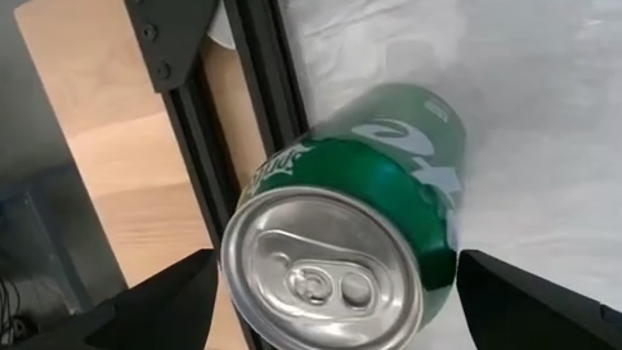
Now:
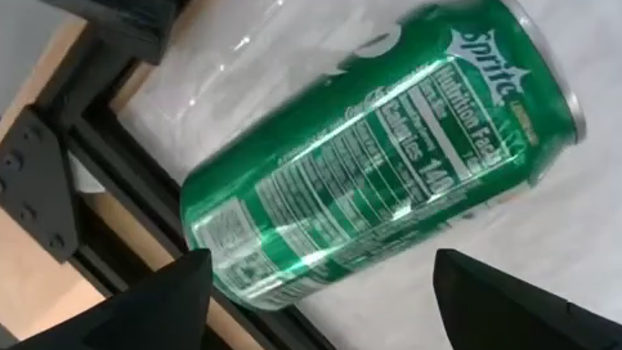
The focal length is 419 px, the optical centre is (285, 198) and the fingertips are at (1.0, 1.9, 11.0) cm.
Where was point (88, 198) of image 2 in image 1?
[208, 47]
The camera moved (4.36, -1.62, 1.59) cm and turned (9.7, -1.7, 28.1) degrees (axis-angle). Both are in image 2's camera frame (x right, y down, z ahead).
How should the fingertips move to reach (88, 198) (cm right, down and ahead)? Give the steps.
In image 1: (208, 47)
Lens distortion: small
Without the rotation = (208, 47) rotated by (-9.7, 1.7, -28.1) degrees = (180, 169)
Disparity in x = 180 - 88 = 92 px
Pixels from centre = 180 - 285 = -105 px
Depth = (focal length * move right - pixels from centre * move ahead) / disparity = (419 * 4.36 - (-105) * 1.59) / 92 = (1826.84 - (-166.95)) / 92 = 1993.79 / 92 = 21.7 cm
Right of the camera = (x - centre x) * depth / focal length = (88 - 285) * 21.7 / 419 = -10.2 cm
Down from the camera = (y - centre y) * depth / focal length = (198 - 198) * 21.7 / 419 = 0.0 cm
From the fingertips = (right, down, depth) - fingertips = (-10.2, 0.0, 21.7) - (1.0, 1.9, 11.0) = (-11.2, -1.9, 10.7) cm
If I closed now, would that point be between the fingertips? no
